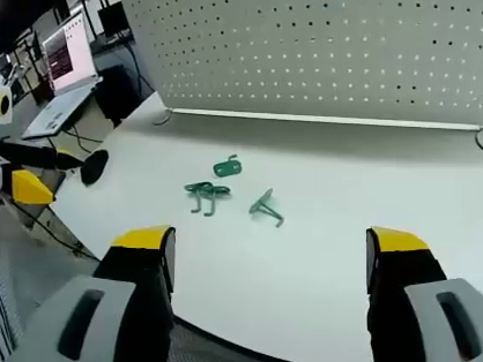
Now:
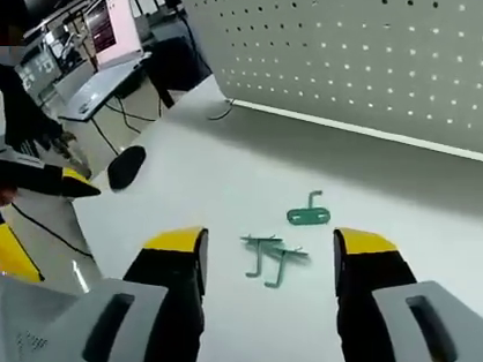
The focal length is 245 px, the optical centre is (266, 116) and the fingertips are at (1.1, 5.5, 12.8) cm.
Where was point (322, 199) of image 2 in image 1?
[240, 159]
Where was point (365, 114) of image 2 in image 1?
[285, 104]
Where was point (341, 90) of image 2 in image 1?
[266, 89]
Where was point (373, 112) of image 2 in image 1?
[291, 101]
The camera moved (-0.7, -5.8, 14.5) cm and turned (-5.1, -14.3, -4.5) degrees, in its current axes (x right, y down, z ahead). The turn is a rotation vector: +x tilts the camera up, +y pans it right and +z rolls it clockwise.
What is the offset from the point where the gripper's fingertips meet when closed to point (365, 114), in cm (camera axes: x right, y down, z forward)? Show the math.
Match in image 1: (285, 104)
Lens distortion: too large to triangulate
Estimated depth ≈ 29.4 cm
Right of the camera ≈ 12.6 cm
Down from the camera ≈ -0.2 cm
From the fingertips = (right, down, depth) − fingertips = (12.6, -0.2, 29.4) − (1.1, 5.5, 12.8) = (11.5, -5.7, 16.6) cm
If I closed now, would that point be between the fingertips? no
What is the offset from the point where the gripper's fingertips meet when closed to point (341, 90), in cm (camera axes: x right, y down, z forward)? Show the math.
Match in image 1: (266, 89)
Lens distortion: too large to triangulate
Estimated depth ≈ 29.6 cm
Right of the camera ≈ 9.4 cm
Down from the camera ≈ -3.2 cm
From the fingertips = (right, down, depth) − fingertips = (9.4, -3.2, 29.6) − (1.1, 5.5, 12.8) = (8.3, -8.7, 16.8) cm
If I closed now, would that point be between the fingertips? no
